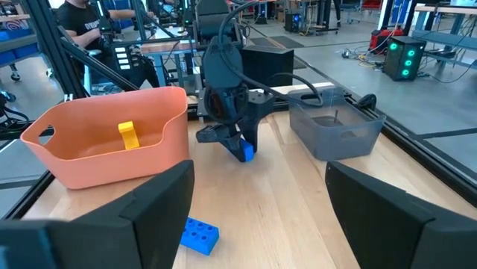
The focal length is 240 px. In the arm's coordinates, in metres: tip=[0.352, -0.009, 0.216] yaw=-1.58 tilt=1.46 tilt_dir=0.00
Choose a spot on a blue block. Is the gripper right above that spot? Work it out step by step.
Blue block: pixel (248, 153)
Spot straight below the gripper: below the image
Offset right in the image ≈ -0.003 m
Offset up in the image ≈ 0.319 m
Image right, in the arm's axes = (cos(yaw), sin(yaw)) = (cos(-1.58), sin(-1.58)) = (-0.009, -1.000)
Image up, in the arm's axes = (-sin(yaw), cos(yaw)) = (1.000, -0.009)
Move = offset right × image right + offset up × image up = -0.003 × (-0.009, -1.000) + 0.319 × (1.000, -0.009) = (0.319, 0.000) m
Goal = tip + move = (0.352, -0.009) + (0.319, 0.000) = (0.671, -0.009) m
Length of the move = √(0.319² + 0.000²) = 0.319 m
Lined up (within 0.02 m)? 0.319 ≥ 0.02, so no
